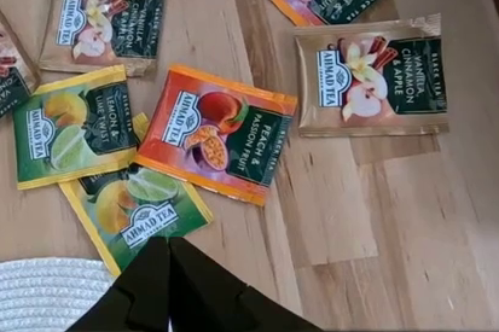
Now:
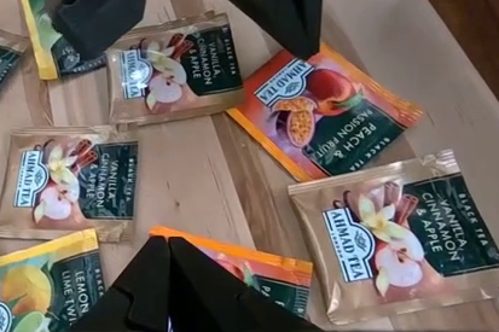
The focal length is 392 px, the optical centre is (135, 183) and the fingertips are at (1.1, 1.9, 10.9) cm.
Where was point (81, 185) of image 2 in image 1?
[114, 28]
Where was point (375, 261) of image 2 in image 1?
[347, 94]
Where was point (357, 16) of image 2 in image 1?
out of view
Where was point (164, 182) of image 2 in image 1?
[184, 31]
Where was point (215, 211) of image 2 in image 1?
[224, 55]
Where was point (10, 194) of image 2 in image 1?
[52, 34]
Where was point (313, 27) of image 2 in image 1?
out of view
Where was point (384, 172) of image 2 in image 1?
[377, 27]
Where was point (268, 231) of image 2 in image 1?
[265, 72]
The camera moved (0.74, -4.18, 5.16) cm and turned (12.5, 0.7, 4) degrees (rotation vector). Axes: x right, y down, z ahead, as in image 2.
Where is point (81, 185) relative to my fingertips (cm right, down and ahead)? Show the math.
In image 1: (114, 28)
Lens distortion: small
Without the rotation = (114, 28) rotated by (-12.5, -0.7, -4) degrees = (103, 122)
Disparity in y = 122 - 185 = -63 px
Pixels from centre = 122 - 183 = -61 px
Depth = (focal length · move down - pixels from centre · move ahead) / disparity = (392 · (-4.18) - (-61) · 5.16) / (-63) = (-1638.56 - (-314.76)) / (-63) = -1323.8 / (-63) = 21.0 cm
Right of the camera = (x - centre x) · depth / focal length = (81 - 135) · 21.0 / 392 = -2.9 cm
Down from the camera = (y - centre y) · depth / focal length = (185 - 183) · 21.0 / 392 = 0.1 cm
Offset = (right, down, depth) - fingertips = (-2.9, 0.1, 21.0) - (1.1, 1.9, 10.9) = (-4.0, -1.8, 10.1) cm
If I closed now, would that point be between the fingertips? no
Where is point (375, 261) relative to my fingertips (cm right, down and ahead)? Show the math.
In image 1: (347, 94)
Lens distortion: small
Without the rotation = (347, 94) rotated by (-12.5, -0.7, -4) degrees = (331, 167)
Disparity in y = 167 - 261 = -94 px
Pixels from centre = 167 - 183 = -16 px
Depth = (focal length · move down - pixels from centre · move ahead) / disparity = (392 · (-4.18) - (-16) · 5.16) / (-94) = (-1638.56 - (-82.56)) / (-94) = -1556 / (-94) = 16.6 cm
Right of the camera = (x - centre x) · depth / focal length = (375 - 135) · 16.6 / 392 = 10.2 cm
Down from the camera = (y - centre y) · depth / focal length = (261 - 183) · 16.6 / 392 = 3.3 cm
Offset = (right, down, depth) - fingertips = (10.2, 3.3, 16.6) - (1.1, 1.9, 10.9) = (9.1, 1.4, 5.7) cm
If I closed now, would that point be between the fingertips? no
